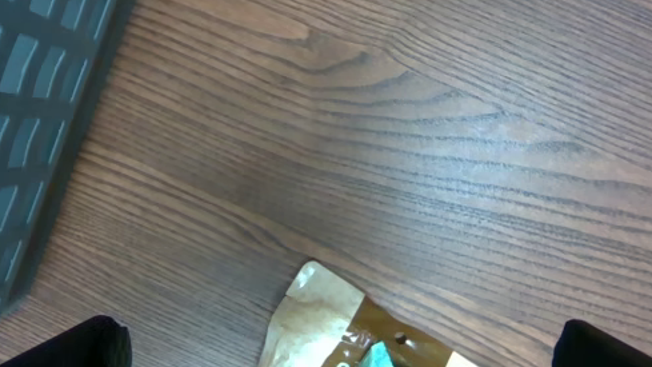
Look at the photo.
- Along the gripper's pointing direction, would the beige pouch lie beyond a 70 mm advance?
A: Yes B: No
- A: Yes
